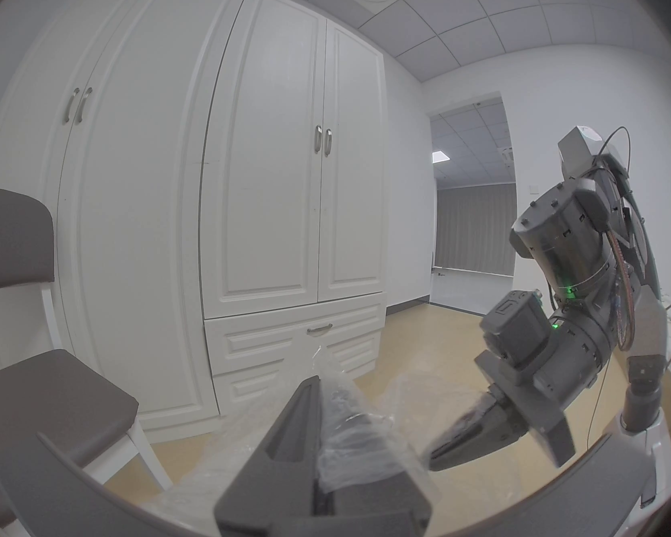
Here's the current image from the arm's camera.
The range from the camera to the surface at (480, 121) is 103.0 inches.
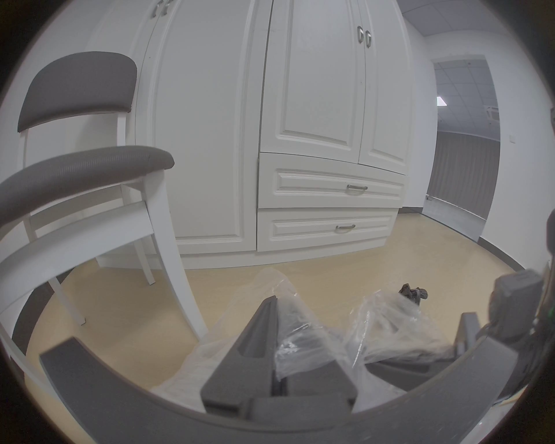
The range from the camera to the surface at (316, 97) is 15.8 inches.
